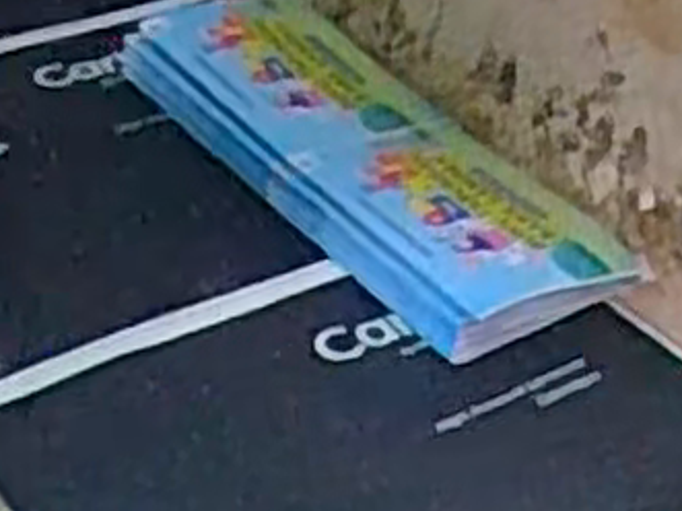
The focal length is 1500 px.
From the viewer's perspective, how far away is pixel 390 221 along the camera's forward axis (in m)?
0.732

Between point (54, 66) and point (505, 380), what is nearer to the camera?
point (505, 380)

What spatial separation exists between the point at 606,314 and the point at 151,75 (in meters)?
0.310

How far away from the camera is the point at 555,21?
755 millimetres

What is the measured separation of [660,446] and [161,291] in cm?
24.5

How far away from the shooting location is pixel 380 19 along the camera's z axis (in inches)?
34.17

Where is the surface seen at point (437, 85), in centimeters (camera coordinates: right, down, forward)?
(5.4, -9.6, 83.6)

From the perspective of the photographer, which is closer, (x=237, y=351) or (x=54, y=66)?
(x=237, y=351)

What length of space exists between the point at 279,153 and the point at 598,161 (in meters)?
0.162

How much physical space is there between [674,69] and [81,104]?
0.355 m

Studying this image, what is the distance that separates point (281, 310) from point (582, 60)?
197 mm

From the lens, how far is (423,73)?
2.787ft

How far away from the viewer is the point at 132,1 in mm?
1008

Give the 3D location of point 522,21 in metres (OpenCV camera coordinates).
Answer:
(0.095, -0.122, 0.773)

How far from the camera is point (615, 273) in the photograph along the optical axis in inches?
28.21

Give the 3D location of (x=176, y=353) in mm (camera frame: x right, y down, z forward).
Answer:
(-75, 44, 684)

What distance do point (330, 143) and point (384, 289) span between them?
0.103m

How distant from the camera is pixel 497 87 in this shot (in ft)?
2.615

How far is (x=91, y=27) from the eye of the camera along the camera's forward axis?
3.088 ft

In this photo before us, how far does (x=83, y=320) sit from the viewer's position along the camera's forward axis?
27.54 inches
